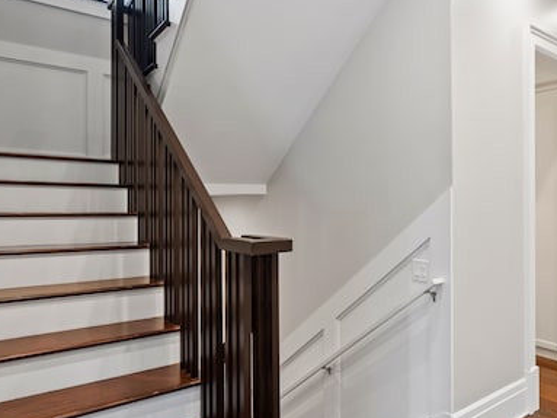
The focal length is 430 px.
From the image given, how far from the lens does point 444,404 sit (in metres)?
2.20

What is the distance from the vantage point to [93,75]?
13.5ft

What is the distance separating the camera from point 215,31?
2.57 metres

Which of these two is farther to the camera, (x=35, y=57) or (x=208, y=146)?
(x=35, y=57)

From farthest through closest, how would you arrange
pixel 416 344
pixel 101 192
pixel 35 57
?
pixel 35 57 > pixel 101 192 > pixel 416 344

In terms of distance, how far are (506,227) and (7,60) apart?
158 inches

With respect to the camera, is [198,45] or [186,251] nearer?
[186,251]

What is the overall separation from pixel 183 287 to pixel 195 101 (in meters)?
1.35

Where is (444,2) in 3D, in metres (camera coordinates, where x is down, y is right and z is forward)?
(-1.09, 0.88, 2.20)

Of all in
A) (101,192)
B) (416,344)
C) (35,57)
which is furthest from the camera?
(35,57)

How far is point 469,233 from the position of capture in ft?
7.38

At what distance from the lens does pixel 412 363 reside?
241 centimetres

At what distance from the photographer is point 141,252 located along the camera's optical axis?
8.44 feet

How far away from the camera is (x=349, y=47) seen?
2.83 meters

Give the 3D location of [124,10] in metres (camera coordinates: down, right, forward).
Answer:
(-1.56, -1.19, 3.60)

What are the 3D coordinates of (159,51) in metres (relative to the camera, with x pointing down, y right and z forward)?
(-1.02, -0.75, 2.94)

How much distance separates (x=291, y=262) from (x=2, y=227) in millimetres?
1966

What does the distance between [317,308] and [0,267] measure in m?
1.97

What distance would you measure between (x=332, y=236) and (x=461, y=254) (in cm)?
110

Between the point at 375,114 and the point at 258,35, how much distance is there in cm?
85

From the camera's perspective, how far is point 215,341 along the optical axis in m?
1.83

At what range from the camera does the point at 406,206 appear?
247 cm

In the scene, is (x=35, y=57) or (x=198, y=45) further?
(x=35, y=57)
